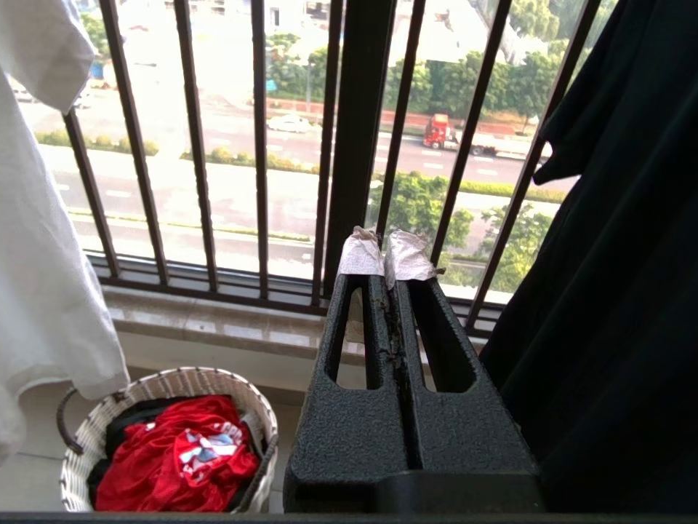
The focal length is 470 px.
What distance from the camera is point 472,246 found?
1017 mm

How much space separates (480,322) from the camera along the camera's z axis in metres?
1.16

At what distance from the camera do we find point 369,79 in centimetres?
78.0

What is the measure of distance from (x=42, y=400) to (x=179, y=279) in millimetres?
537

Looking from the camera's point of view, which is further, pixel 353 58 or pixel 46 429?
pixel 46 429

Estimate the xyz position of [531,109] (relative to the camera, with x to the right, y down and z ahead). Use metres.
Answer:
(0.302, -0.253, 0.782)

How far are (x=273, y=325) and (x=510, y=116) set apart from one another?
75.1cm

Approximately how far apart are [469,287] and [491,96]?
47.1cm

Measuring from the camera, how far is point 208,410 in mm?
907

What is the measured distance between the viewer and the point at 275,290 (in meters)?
1.22

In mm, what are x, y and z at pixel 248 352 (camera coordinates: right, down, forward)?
(-262, 235, 1222)

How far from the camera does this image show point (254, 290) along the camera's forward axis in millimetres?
1215

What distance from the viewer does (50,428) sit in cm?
124.3

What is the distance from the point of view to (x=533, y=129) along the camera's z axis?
31.87 inches

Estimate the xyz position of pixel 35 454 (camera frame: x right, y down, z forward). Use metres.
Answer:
(-0.811, 0.499, 1.195)

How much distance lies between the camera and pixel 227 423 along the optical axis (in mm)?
910

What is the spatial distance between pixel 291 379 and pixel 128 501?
0.58 metres

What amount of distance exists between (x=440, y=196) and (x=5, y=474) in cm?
125.0

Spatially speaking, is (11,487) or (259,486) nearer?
(259,486)

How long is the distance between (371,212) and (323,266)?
19.8 centimetres
